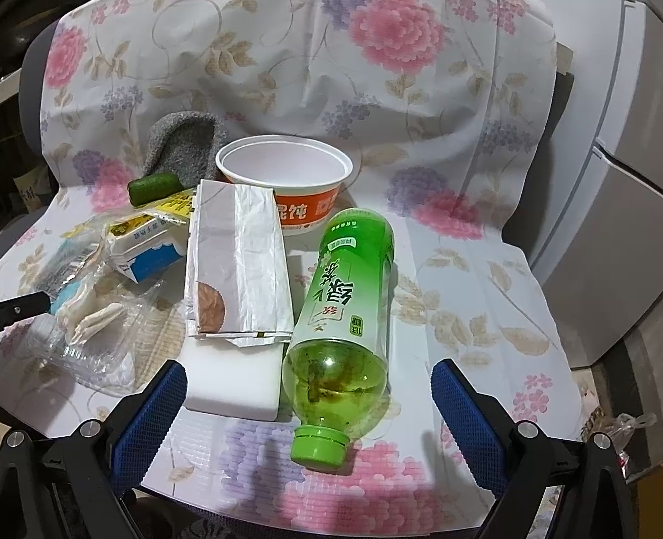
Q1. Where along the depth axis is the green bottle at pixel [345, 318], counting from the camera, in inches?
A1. 7.2

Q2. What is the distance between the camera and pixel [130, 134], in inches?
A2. 13.0

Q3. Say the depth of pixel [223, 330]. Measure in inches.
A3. 7.1

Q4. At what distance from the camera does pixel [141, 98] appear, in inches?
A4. 11.7

